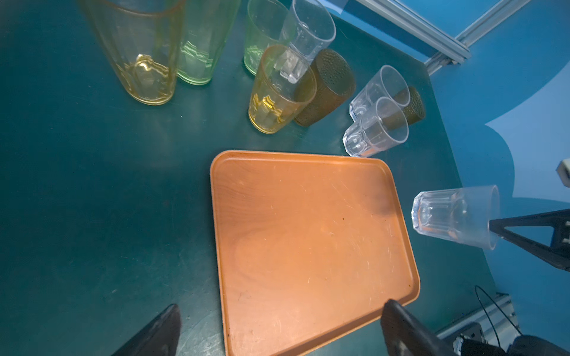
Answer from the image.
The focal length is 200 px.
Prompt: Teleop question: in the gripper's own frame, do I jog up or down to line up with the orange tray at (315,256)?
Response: down

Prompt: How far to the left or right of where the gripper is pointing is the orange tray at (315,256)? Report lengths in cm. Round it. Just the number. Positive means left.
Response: -6

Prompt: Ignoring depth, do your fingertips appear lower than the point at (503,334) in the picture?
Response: No

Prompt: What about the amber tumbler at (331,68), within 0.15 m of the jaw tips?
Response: No

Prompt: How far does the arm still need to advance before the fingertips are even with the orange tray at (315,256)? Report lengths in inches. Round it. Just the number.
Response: 7

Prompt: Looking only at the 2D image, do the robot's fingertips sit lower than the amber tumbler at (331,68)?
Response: Yes

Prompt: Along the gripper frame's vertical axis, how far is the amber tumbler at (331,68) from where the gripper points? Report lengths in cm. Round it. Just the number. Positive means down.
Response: -11

